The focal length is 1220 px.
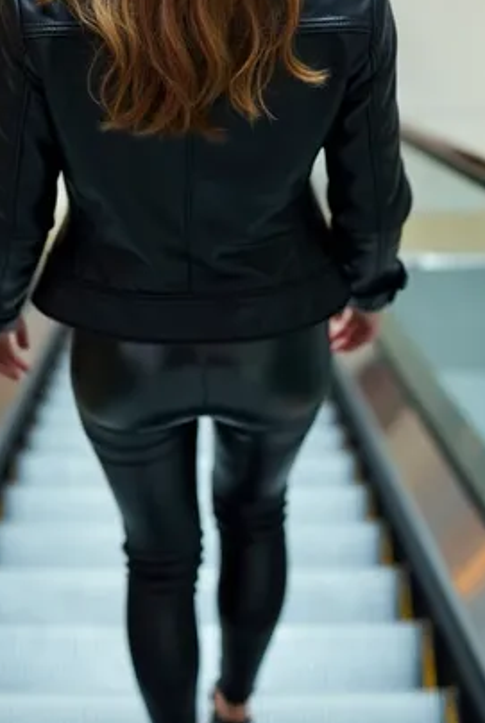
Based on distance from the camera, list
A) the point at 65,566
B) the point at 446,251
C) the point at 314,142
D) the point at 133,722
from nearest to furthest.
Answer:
1. the point at 314,142
2. the point at 133,722
3. the point at 65,566
4. the point at 446,251

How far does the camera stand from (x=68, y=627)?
240cm

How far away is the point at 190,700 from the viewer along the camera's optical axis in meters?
1.78

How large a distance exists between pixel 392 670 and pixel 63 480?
122 centimetres

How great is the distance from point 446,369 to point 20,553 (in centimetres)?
122

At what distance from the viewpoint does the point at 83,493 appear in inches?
124

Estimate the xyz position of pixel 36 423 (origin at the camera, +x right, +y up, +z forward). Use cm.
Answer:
(-62, -19, 368)

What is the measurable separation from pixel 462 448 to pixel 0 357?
1.36 m

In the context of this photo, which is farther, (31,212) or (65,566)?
(65,566)

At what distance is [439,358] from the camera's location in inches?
135

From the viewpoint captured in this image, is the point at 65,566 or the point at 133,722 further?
the point at 65,566

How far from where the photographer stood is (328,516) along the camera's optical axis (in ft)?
10.2

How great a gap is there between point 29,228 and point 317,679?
130cm

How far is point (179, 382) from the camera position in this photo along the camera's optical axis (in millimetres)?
1459

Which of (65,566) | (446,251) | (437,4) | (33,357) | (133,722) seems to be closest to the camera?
(133,722)

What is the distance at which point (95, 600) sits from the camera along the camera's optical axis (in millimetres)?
2579

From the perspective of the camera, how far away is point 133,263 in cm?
138

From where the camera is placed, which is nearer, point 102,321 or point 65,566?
point 102,321

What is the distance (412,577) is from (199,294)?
54.4 inches

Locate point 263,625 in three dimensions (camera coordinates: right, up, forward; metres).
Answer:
(0.03, -0.39, 1.82)

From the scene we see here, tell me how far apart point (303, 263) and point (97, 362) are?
28 centimetres

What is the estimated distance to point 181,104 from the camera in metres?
1.20

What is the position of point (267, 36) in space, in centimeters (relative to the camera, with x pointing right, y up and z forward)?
(3, 32, 118)
